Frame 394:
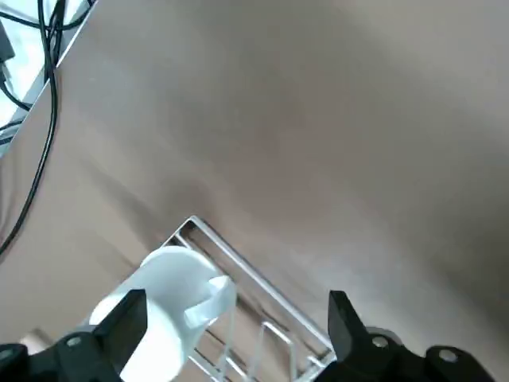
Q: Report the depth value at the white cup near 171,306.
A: 18.9 cm
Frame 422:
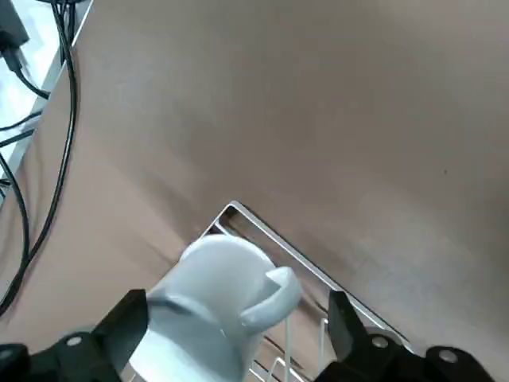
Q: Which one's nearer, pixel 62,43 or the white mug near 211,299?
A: the white mug near 211,299
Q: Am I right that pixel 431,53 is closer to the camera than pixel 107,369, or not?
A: nope
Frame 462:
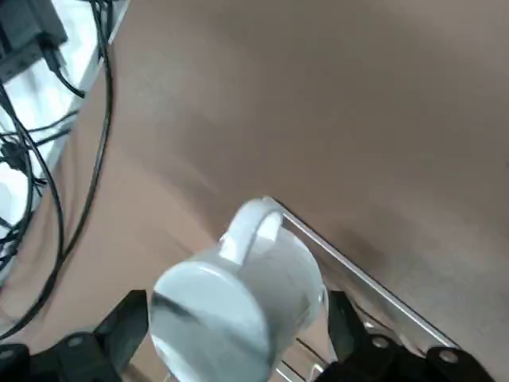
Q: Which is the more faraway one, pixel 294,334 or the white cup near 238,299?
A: pixel 294,334
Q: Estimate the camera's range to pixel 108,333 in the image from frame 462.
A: 10.7 cm
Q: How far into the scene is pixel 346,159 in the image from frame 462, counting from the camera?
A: 26.5 cm
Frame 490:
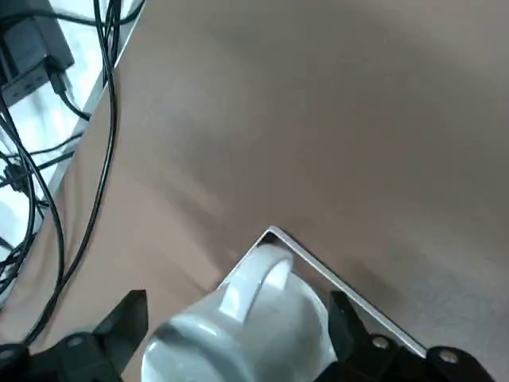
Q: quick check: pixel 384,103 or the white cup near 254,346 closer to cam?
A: the white cup near 254,346
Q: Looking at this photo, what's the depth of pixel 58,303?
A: 35.8 cm
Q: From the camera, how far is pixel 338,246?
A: 26.1 cm
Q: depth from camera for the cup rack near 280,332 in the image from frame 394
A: 35.5 cm
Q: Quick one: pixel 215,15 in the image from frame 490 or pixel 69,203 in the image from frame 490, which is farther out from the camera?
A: pixel 69,203 in the image from frame 490
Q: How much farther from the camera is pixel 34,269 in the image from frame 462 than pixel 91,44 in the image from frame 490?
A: 7.2 cm
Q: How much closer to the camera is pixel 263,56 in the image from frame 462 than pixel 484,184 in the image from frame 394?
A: 4.1 cm
